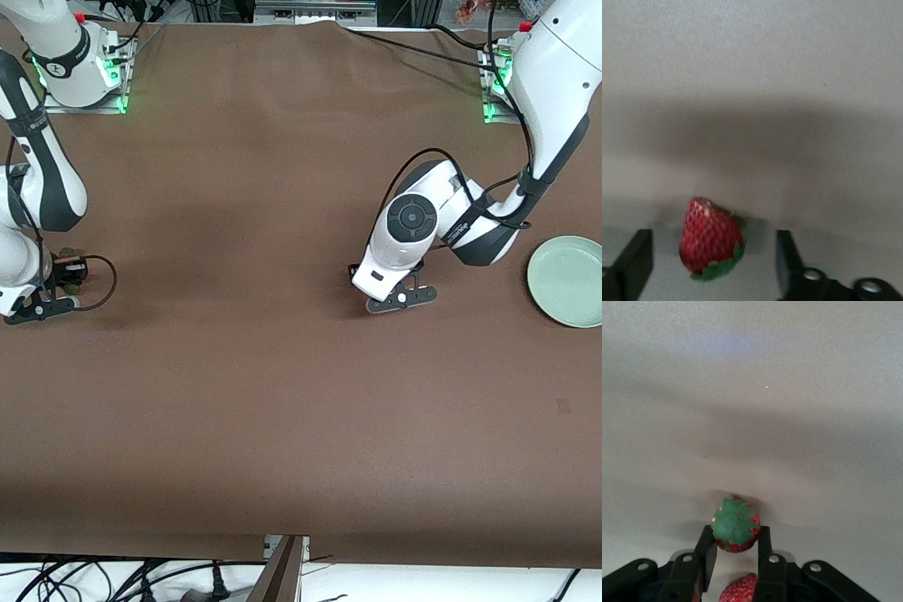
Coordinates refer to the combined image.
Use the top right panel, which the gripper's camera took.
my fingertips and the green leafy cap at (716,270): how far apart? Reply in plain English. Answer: The gap is 27mm.
